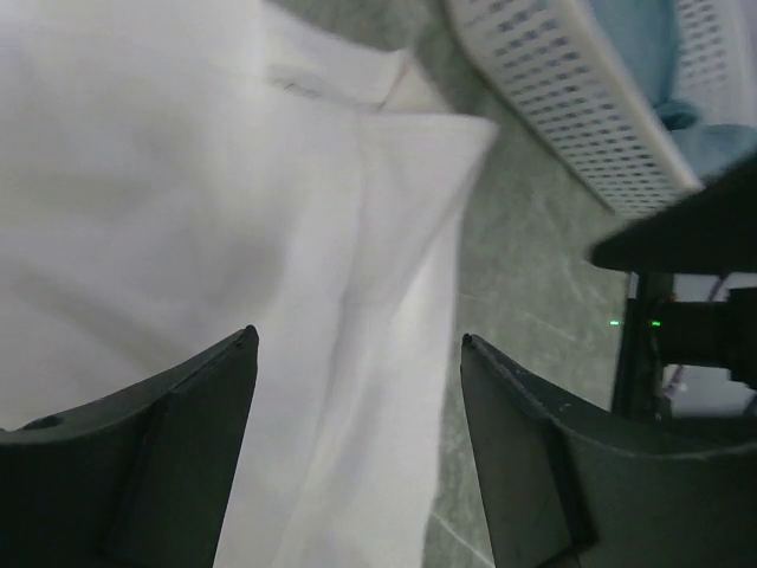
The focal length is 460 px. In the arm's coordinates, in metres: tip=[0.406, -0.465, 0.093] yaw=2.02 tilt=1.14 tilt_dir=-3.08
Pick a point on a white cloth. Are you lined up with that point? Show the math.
White cloth: at (211, 174)
Going straight down, the gripper lands at: (262, 340)
Error right in the image ≈ -0.028 m
Error up in the image ≈ 0.069 m
Image right, in the arm's axes = (cos(yaw), sin(yaw)) = (cos(2.02), sin(2.02)) = (-0.434, 0.901)
Image up, in the arm's axes = (-sin(yaw), cos(yaw)) = (-0.901, -0.434)
Move = error right · image right + error up · image up = -0.028 · (-0.434, 0.901) + 0.069 · (-0.901, -0.434) = (-0.050, -0.055) m
Goal = tip + move = (0.406, -0.465) + (-0.050, -0.055) = (0.356, -0.520) m
Distance to move = √((-0.050)² + (-0.055)²) = 0.074 m
Lined up (within 0.02 m)? 0.074 ≥ 0.02, so no
